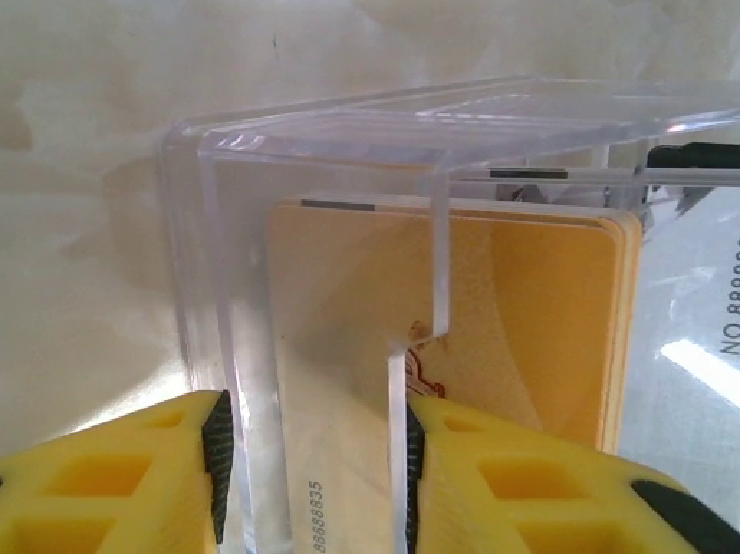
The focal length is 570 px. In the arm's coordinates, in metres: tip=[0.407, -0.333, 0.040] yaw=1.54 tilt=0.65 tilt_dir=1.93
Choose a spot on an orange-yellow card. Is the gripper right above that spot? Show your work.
Orange-yellow card: at (520, 325)
Spot straight below the gripper: (249, 366)
Gap right in the image ≈ 0.022 m
Gap up in the image ≈ 0.019 m
Image right, in the arm's axes = (cos(yaw), sin(yaw)) = (cos(1.54), sin(1.54)) = (0.031, 1.000)
Image up, in the arm's axes = (-sin(yaw), cos(yaw)) = (-1.000, 0.031)
Move = gap right × image right + gap up × image up = 0.022 × (0.031, 1.000) + 0.019 × (-1.000, 0.031) = (-0.018, 0.023) m
Goal = tip + move = (0.407, -0.333) + (-0.018, 0.023) = (0.389, -0.310) m
Length of the move = √((-0.018)² + 0.023²) = 0.029 m
Lined up (within 0.02 m)? 0.029 ≥ 0.02, so no
